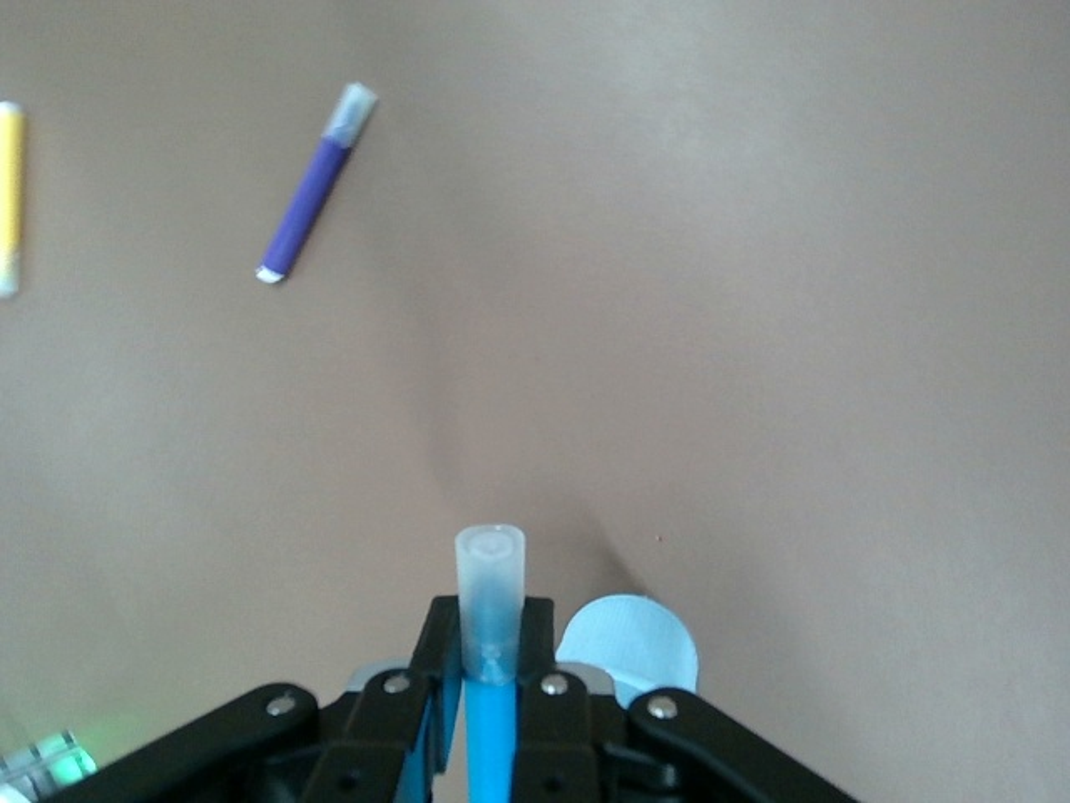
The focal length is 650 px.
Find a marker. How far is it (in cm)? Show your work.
Position in the image: (355, 107)
Edges: (267, 281), (364, 88)
Apparent span = sqrt((364 - 267)**2 + (281 - 88)**2) = 216 px
Physical span ~ 13.2 cm
Depth = focal length * physical span / apparent span = 650 * 13.2 / 216 = 39.7 cm
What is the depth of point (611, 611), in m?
0.360
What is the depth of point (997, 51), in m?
0.305
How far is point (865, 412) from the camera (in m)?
0.338
